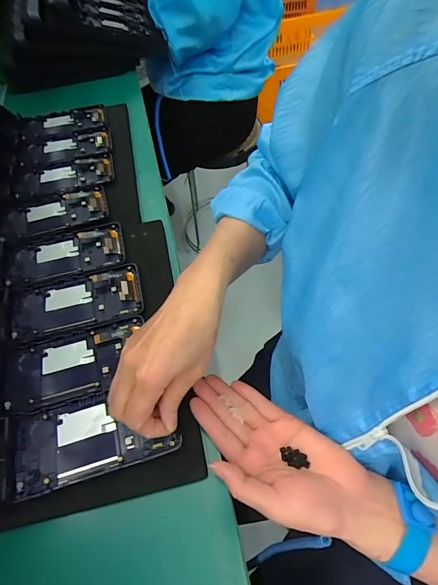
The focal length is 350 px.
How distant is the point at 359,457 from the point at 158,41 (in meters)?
0.85

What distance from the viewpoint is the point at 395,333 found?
26.9 cm

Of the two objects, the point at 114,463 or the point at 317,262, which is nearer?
the point at 317,262

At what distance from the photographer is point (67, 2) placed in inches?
25.14

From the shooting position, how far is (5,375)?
375 mm

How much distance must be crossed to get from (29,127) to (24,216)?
0.683 feet

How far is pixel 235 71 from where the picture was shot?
2.779 feet

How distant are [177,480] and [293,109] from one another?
0.39 metres

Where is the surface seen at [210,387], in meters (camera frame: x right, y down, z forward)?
(-0.009, 0.098, 0.365)

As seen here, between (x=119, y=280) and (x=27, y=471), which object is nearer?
(x=27, y=471)

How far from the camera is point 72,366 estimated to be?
1.280ft

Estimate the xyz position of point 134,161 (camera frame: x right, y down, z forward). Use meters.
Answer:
(-0.142, -0.220, 0.590)

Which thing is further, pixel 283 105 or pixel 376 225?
pixel 283 105

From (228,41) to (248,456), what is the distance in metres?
0.86

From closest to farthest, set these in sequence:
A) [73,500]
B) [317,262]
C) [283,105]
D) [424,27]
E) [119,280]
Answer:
[424,27], [317,262], [73,500], [283,105], [119,280]

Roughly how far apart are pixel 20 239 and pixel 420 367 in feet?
1.64

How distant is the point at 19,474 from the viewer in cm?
33.0

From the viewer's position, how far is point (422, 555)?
274 millimetres

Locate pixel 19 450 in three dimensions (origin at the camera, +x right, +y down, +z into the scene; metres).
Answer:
(-0.195, 0.154, 0.344)

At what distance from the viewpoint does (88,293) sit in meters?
0.44

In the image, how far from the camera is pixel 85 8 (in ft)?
2.32

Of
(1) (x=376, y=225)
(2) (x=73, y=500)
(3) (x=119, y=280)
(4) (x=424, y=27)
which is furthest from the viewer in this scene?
(3) (x=119, y=280)

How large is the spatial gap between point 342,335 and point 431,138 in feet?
0.51
